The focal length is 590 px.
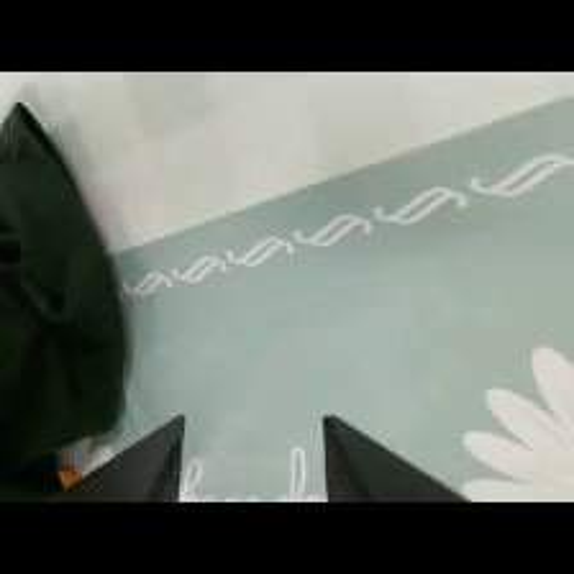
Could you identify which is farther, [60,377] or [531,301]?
[60,377]

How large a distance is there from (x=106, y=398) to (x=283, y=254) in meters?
0.148

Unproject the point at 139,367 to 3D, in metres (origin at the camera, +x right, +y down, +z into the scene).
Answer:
(-0.061, 0.027, 0.327)

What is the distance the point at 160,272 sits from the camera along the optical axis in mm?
297

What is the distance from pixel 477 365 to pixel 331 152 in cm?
10.0

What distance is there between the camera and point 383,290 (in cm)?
23.6

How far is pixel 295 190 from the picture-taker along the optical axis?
9.60 inches

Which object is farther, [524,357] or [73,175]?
[73,175]

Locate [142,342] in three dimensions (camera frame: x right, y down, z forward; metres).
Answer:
(-0.058, 0.013, 0.320)

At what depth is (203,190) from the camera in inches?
10.54

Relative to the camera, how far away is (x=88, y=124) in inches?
11.51

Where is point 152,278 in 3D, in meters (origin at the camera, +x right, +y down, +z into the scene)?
(-0.050, -0.021, 0.301)

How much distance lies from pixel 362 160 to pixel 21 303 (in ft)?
0.686

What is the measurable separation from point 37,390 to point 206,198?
15.9cm

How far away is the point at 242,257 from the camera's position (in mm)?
268

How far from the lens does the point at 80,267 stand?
1.021 ft

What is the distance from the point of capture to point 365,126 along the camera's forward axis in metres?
0.220

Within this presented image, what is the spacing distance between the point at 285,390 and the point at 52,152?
0.172 metres

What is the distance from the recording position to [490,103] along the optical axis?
0.196 m

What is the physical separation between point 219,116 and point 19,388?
0.193 m
